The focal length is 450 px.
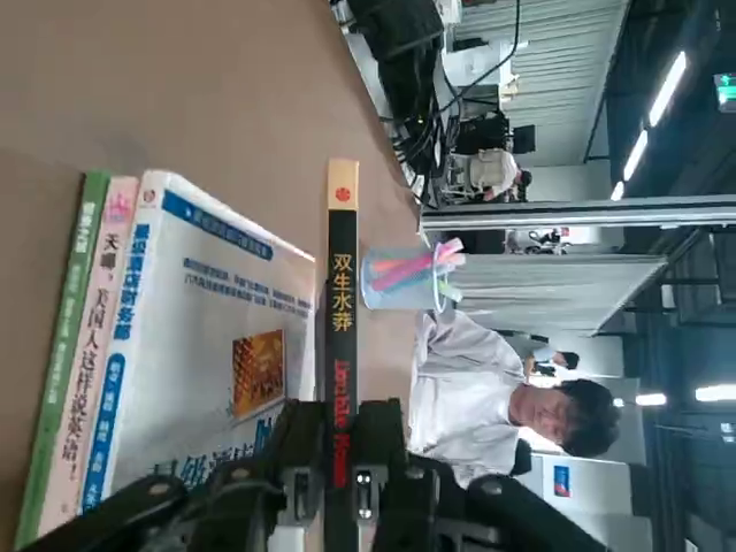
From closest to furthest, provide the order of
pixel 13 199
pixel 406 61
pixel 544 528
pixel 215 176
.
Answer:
pixel 544 528, pixel 13 199, pixel 215 176, pixel 406 61

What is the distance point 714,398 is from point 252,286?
16.889ft

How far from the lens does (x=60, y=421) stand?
0.179m

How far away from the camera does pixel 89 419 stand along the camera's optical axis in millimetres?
175

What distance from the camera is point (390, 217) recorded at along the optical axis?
70.7 cm

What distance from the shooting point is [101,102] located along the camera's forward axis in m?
0.211

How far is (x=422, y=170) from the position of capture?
836 millimetres

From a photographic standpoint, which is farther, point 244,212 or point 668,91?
point 668,91

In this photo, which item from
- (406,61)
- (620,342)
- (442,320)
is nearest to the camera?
(406,61)

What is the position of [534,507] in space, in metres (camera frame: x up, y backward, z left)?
(-0.047, -0.091, -0.034)

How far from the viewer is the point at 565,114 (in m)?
5.843

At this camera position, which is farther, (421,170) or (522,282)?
(522,282)

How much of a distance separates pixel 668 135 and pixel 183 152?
5.655 meters

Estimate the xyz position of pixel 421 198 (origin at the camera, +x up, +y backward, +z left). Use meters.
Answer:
(0.167, -0.899, -0.101)

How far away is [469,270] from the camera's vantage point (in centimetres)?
530.5

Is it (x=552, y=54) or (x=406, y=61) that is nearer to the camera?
(x=406, y=61)

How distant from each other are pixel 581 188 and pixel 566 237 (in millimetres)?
776

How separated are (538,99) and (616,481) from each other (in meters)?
5.177

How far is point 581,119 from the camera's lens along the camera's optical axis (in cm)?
585.2

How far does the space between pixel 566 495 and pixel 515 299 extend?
9.533 ft

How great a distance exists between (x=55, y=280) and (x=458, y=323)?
1212 millimetres

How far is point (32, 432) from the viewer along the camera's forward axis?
181mm

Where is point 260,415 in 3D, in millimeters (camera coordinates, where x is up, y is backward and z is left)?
(-80, -262, 65)
